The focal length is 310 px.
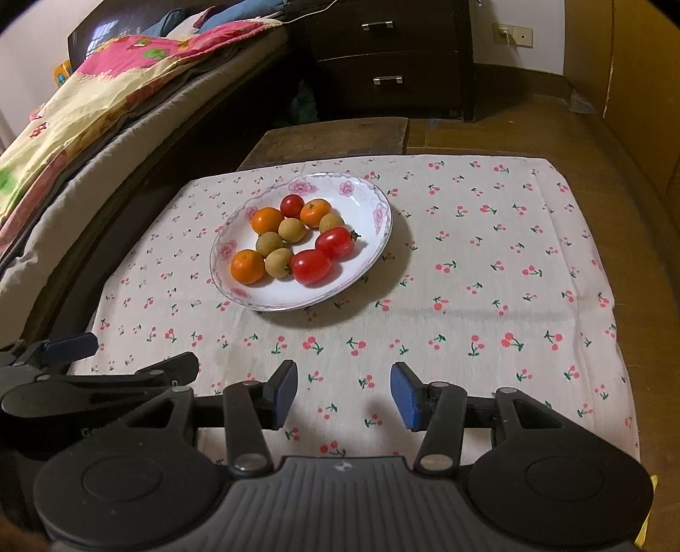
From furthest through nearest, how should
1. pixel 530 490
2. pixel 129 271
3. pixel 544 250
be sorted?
pixel 129 271
pixel 544 250
pixel 530 490

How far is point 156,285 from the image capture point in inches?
13.76

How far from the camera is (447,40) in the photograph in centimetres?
67.9

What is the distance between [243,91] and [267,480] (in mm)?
825

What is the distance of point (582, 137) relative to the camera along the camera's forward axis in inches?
30.27

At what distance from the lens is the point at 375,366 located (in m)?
0.241

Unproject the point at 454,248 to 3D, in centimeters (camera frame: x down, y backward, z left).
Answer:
(-4.5, -28.6, -10.6)

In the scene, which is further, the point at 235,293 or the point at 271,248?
the point at 271,248

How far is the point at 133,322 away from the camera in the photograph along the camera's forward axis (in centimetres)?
32.3

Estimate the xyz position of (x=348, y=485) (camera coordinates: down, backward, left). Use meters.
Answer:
(0.035, -0.051, -0.001)

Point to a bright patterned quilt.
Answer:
(106,85)

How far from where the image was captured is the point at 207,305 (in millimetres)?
314

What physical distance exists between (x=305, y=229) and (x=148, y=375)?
0.749ft

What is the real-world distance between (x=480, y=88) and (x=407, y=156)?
1.092 meters

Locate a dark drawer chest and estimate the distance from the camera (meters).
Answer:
(383, 64), 0.804 meters

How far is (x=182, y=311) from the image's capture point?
31.6 centimetres

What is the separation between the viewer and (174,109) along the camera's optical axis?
1.456 feet

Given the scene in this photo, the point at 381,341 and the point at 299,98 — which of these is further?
the point at 299,98

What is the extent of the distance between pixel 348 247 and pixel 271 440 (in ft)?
0.589
